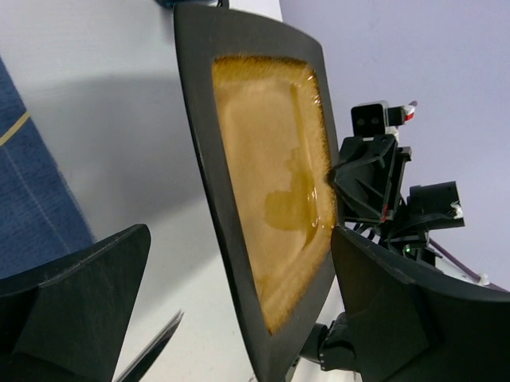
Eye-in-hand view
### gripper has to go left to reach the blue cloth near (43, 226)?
Yep.

